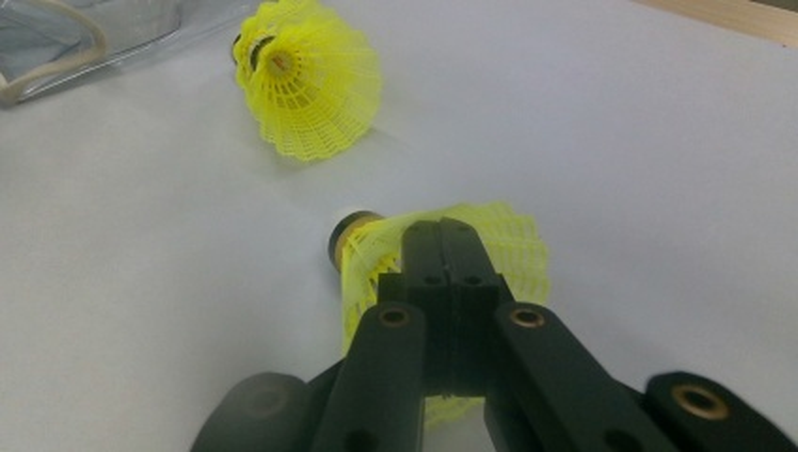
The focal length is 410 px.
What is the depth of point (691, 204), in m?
0.179
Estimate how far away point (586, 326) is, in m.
0.147
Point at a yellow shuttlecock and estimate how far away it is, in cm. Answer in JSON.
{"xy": [309, 78], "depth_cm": 22.3}
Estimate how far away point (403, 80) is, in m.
0.247
